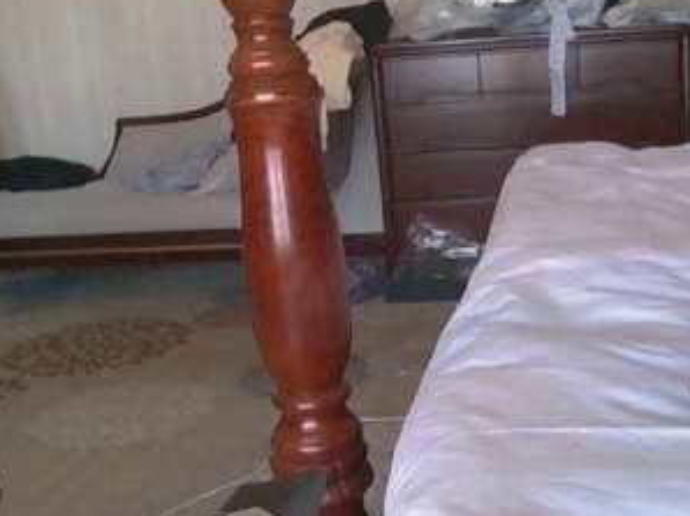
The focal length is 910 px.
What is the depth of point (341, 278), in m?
0.882
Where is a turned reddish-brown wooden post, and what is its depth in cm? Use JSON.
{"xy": [292, 232], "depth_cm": 83.6}
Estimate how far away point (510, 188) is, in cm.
155.5
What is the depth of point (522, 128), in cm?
335.8
